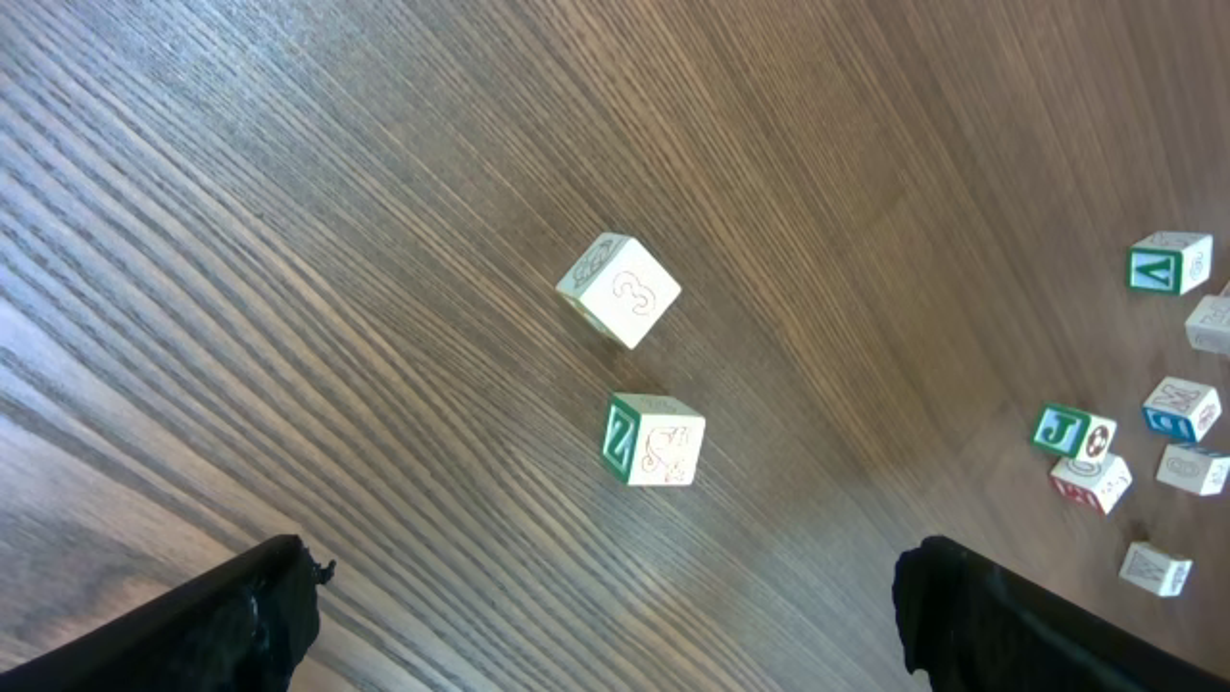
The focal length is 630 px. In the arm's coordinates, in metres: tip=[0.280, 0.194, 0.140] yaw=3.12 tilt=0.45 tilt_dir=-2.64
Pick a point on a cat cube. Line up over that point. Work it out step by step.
Cat cube: at (617, 285)
Spot straight below the gripper: (452, 346)
Error right in the picture: about 0.054 m
Error up in the picture: about 0.024 m
Picture right, in the arm's axes = (cos(yaw), sin(yaw)) = (cos(3.12), sin(3.12)) = (-1.000, 0.022)
Picture up, in the arm's axes = (-sin(yaw), cos(yaw)) = (-0.022, -1.000)
Move = error right * picture right + error up * picture up = 0.054 * (-1.000, 0.022) + 0.024 * (-0.022, -1.000) = (-0.055, -0.023) m
Goal = tip + move = (0.280, 0.194) + (-0.055, -0.023) = (0.225, 0.171) m
Length of the move = sqrt((-0.055)^2 + (-0.023)^2) = 0.060 m
Lined up already (within 0.02 m)? 0.060 >= 0.02, so no
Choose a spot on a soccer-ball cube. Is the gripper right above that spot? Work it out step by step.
Soccer-ball cube: at (1173, 256)
Spot straight below the gripper: (452, 346)
Error right in the picture: about 0.426 m
Error up in the picture: about 0.026 m
Picture right, in the arm's axes = (cos(yaw), sin(yaw)) = (cos(3.12), sin(3.12)) = (-1.000, 0.022)
Picture up, in the arm's axes = (-sin(yaw), cos(yaw)) = (-0.022, -1.000)
Move = error right * picture right + error up * picture up = 0.426 * (-1.000, 0.022) + 0.026 * (-0.022, -1.000) = (-0.427, -0.017) m
Goal = tip + move = (0.280, 0.194) + (-0.427, -0.017) = (-0.147, 0.177) m
Length of the move = sqrt((-0.427)^2 + (-0.017)^2) = 0.427 m
Lined up (within 0.02 m)? 0.427 >= 0.02, so no
